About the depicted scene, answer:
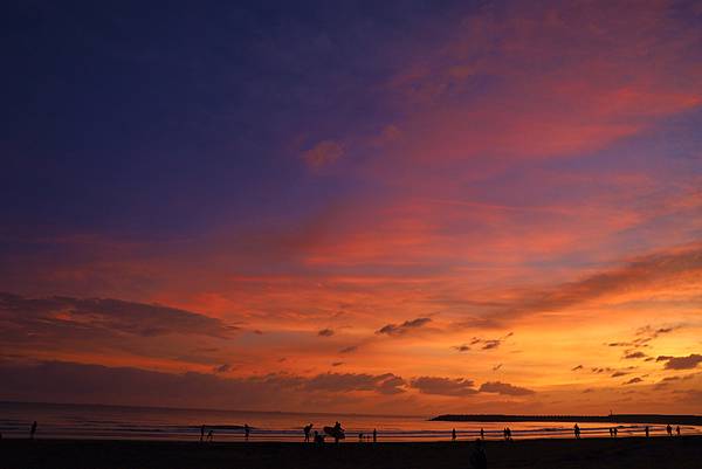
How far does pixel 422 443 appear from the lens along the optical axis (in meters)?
59.5

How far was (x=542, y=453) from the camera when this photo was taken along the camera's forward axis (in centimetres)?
4909

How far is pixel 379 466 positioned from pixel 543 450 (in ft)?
57.8

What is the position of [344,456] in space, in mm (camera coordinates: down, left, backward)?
(18246, 528, -47656)

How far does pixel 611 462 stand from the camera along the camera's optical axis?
128ft

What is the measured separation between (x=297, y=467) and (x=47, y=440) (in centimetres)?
2475

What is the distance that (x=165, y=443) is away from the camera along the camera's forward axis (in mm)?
53344

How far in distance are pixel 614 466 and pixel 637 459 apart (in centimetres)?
396

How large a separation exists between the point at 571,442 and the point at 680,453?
678 inches

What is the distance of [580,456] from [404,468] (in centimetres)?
1406

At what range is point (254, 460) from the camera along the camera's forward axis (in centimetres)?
4394

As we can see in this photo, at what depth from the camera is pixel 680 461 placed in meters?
37.0

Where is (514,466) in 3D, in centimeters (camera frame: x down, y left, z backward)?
(1597, -1125, -4003)

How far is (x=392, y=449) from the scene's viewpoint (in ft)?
175

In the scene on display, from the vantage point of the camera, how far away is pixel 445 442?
61844 millimetres

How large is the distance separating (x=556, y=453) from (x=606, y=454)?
4.99 meters

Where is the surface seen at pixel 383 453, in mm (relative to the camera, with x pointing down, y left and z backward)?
(18970, -2790, -50344)

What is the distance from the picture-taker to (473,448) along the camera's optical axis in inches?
2164
